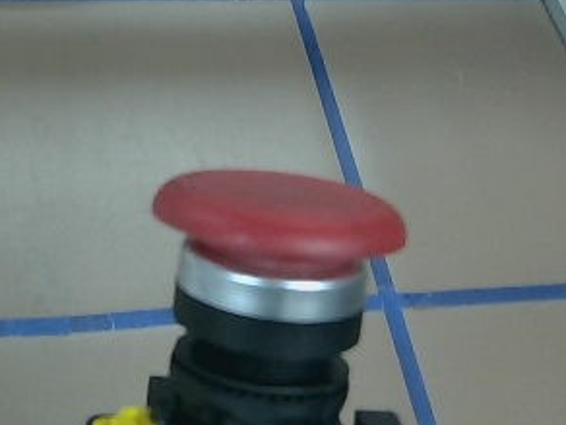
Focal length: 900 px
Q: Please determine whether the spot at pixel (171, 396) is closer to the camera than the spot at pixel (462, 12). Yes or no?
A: Yes
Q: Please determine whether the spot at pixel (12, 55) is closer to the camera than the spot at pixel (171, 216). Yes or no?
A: No
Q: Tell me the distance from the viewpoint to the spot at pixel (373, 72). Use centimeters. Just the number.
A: 60.8
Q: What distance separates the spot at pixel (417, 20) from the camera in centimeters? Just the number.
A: 64.5
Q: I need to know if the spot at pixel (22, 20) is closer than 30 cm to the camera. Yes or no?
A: No
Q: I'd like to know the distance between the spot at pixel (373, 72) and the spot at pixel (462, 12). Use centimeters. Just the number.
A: 10.0
